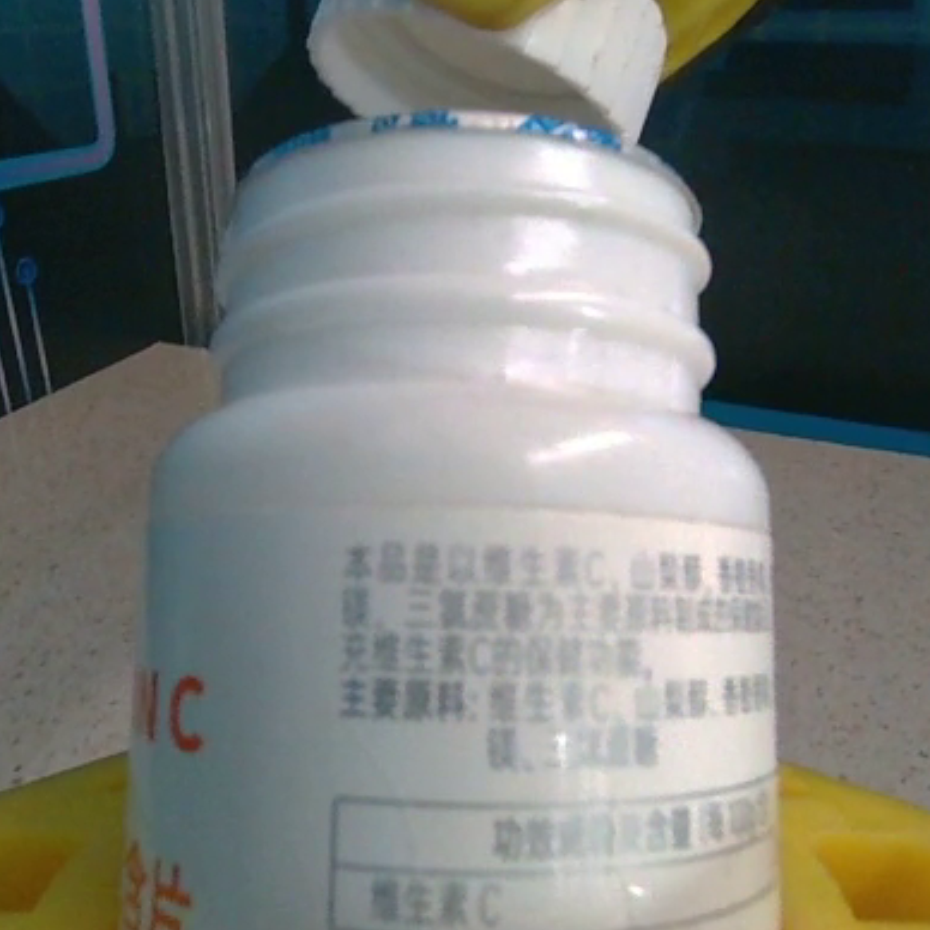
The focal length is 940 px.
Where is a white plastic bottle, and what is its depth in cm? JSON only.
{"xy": [454, 744], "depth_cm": 4.5}
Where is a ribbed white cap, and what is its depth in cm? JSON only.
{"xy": [581, 61], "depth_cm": 9.9}
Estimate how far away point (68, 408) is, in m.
0.616
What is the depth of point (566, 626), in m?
0.047
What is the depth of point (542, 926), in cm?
4.4
